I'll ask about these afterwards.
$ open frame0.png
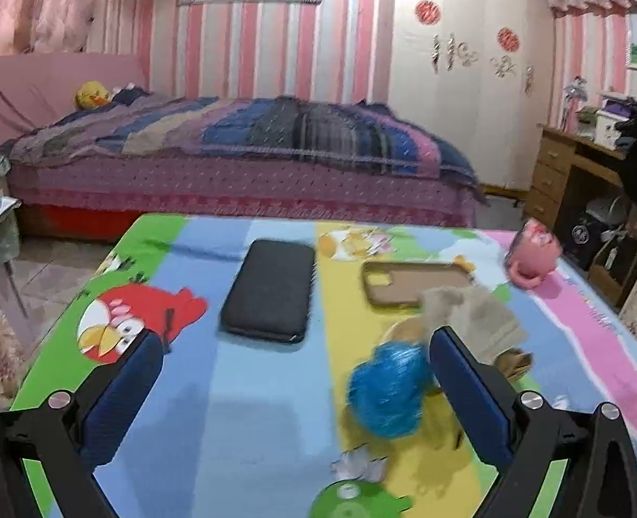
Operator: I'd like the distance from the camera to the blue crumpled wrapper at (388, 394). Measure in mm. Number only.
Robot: 186
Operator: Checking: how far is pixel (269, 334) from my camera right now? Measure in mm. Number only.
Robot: 277
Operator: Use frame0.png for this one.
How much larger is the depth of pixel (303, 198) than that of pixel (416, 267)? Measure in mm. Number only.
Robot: 709
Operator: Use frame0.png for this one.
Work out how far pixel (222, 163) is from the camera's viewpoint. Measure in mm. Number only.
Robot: 1038
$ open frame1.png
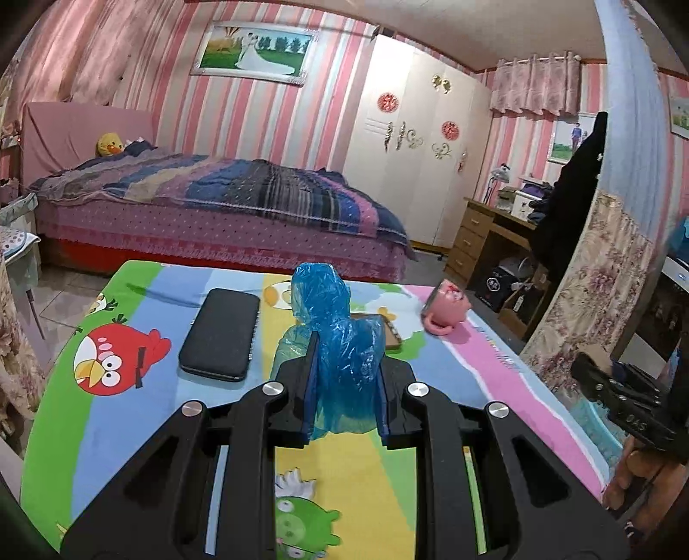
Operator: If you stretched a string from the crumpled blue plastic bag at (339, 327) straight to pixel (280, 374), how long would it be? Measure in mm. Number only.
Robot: 34
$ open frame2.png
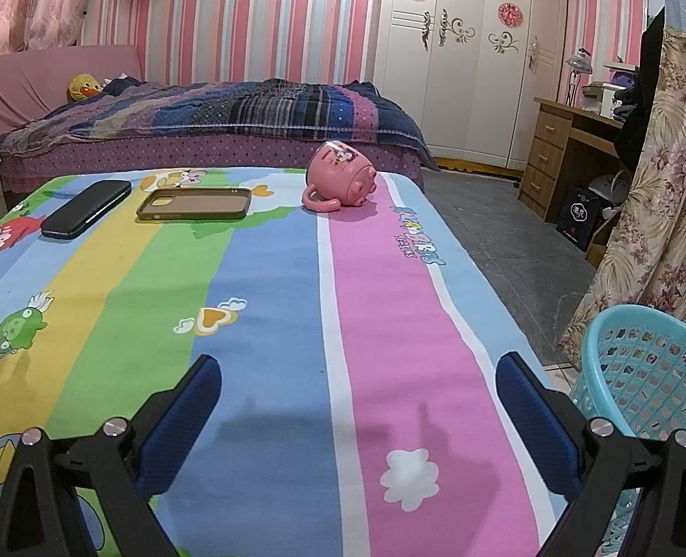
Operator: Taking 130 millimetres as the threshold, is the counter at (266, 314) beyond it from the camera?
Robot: yes
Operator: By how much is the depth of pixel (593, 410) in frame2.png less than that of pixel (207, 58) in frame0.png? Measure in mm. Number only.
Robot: 2263
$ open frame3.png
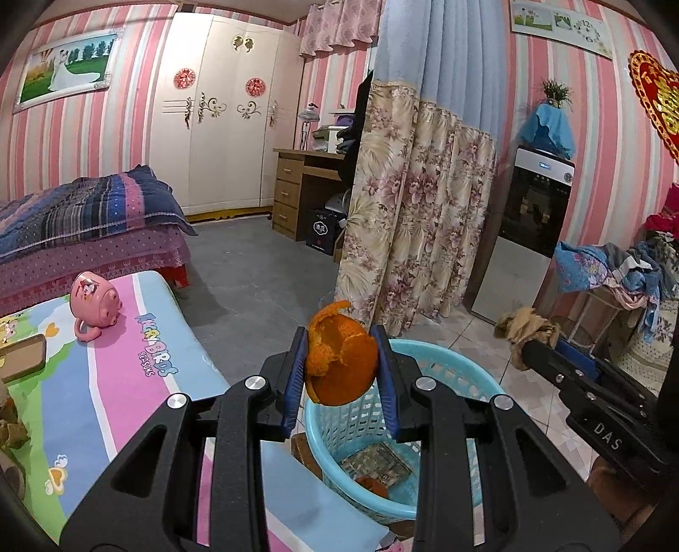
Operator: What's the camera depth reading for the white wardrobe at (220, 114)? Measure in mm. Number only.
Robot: 1957
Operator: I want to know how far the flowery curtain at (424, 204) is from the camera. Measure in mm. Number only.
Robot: 841
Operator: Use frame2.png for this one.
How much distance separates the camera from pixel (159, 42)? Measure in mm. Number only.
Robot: 2276
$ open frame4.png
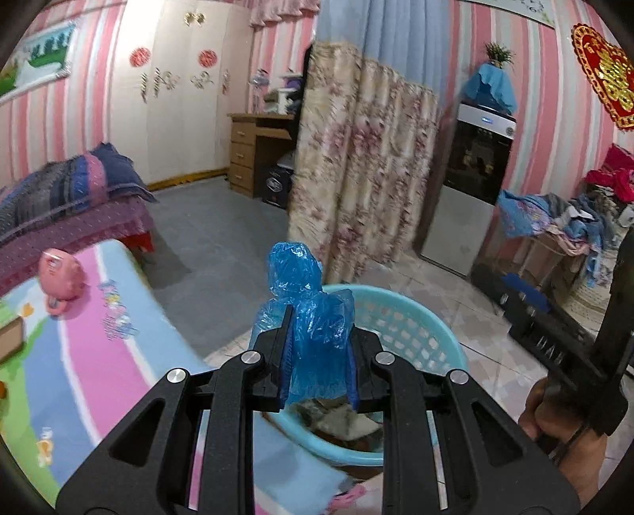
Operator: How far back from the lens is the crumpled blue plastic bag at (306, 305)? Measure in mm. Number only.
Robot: 111
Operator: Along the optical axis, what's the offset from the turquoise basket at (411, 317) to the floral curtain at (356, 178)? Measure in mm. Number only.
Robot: 476
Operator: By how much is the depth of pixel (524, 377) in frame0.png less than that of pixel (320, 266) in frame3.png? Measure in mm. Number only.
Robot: 1490
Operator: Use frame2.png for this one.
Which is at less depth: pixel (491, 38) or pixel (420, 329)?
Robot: pixel (420, 329)
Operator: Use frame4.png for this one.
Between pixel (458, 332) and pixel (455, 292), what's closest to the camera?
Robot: pixel (458, 332)
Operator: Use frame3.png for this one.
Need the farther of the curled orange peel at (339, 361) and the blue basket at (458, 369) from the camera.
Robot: blue basket
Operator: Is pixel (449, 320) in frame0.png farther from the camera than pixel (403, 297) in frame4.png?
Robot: no
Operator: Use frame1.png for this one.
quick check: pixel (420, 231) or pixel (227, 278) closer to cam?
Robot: pixel (227, 278)
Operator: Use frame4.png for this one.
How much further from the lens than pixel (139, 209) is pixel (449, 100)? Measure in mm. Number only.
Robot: 394
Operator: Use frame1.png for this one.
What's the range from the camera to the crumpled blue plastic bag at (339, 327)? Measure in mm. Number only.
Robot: 110
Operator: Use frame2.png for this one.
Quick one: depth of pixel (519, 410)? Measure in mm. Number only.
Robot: 95
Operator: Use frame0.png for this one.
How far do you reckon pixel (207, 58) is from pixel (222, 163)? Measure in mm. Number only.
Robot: 2160
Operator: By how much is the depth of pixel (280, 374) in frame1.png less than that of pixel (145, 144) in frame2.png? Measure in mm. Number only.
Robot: 962
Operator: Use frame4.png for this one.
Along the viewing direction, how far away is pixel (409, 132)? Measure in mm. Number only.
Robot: 914
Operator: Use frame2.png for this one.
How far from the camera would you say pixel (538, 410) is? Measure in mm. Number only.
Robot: 82
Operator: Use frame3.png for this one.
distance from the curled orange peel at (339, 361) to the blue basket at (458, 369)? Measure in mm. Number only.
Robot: 302
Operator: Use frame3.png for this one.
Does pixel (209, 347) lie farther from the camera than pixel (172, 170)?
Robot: no
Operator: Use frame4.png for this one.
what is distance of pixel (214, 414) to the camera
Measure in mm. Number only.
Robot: 51
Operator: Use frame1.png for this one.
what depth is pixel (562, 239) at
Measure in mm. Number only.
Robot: 1124
